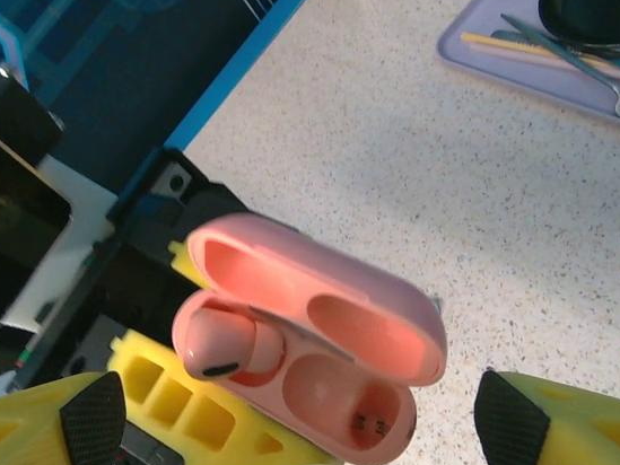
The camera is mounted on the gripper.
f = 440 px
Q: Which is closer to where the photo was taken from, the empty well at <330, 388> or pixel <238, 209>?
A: empty well at <330, 388>
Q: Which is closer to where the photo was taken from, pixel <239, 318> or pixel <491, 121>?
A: pixel <239, 318>
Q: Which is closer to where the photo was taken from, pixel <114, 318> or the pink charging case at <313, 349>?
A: pink charging case at <313, 349>
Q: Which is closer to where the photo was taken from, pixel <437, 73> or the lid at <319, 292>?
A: lid at <319, 292>
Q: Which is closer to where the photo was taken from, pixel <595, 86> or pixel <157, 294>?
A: pixel <157, 294>
